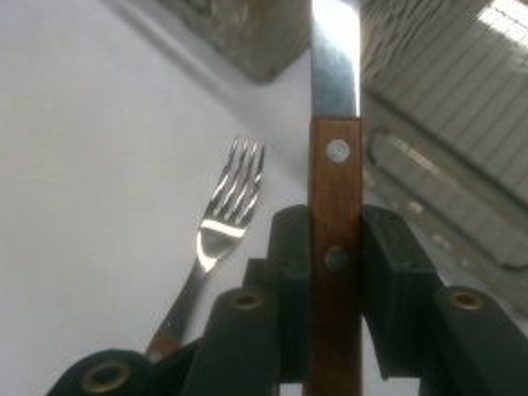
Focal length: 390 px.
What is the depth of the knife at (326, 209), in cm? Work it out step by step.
Real span: about 1.1 cm
Opposite edges: (308, 209), (360, 209)
Apparent span = 360 - 308 = 52 px
Depth = focal length * real span / apparent span = 390 * 1.1 / 52 = 8.3 cm
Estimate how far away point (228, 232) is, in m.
0.207
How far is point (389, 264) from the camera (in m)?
0.071
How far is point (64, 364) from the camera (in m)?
0.188
